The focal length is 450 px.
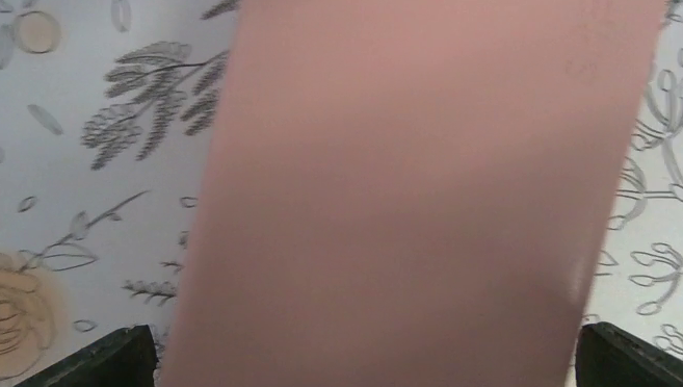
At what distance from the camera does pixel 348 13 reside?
6.9cm

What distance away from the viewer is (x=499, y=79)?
71 millimetres

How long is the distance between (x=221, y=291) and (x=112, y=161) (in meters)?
0.047

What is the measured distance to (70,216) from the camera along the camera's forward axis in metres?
0.102

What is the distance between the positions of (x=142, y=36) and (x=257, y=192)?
0.173ft

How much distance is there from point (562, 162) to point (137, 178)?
3.41 inches

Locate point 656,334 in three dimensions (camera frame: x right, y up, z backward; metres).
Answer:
(0.077, -0.035, -0.108)

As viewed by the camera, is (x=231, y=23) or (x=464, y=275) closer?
(x=464, y=275)

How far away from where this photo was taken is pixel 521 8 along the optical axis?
70 millimetres

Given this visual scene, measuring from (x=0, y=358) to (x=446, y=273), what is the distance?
0.336 feet

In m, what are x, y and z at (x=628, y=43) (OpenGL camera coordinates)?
(0.047, 0.025, -0.071)

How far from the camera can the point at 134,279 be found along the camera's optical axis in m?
0.103

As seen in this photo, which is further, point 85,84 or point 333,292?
point 85,84

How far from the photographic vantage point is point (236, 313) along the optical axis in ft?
0.246

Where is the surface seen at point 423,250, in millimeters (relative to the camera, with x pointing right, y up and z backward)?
(13, -9, -74)

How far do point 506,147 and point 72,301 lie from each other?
99mm

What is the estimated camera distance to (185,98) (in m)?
0.100

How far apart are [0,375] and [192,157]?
0.067 meters

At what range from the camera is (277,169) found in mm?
72

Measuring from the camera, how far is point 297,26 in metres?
0.069
